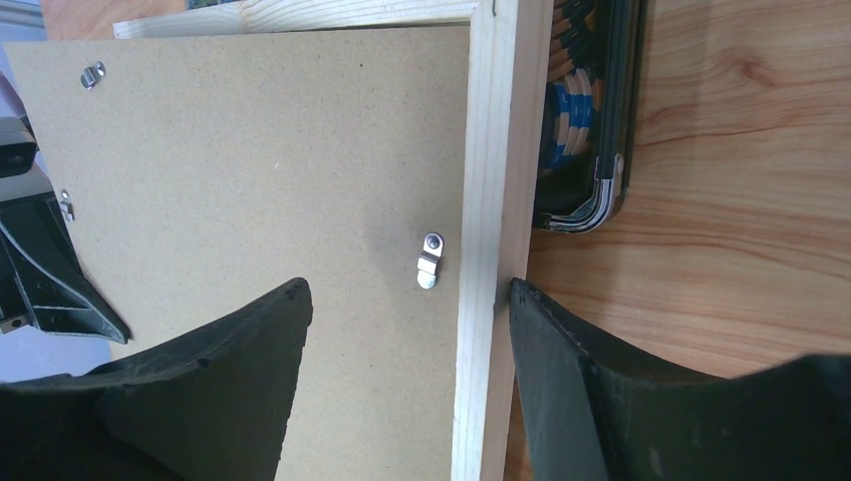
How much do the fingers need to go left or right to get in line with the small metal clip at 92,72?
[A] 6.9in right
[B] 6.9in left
B
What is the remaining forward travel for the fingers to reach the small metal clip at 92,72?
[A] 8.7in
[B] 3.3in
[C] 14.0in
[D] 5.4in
D
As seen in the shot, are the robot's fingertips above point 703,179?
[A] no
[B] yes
A
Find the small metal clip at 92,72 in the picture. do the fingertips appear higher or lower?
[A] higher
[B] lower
B
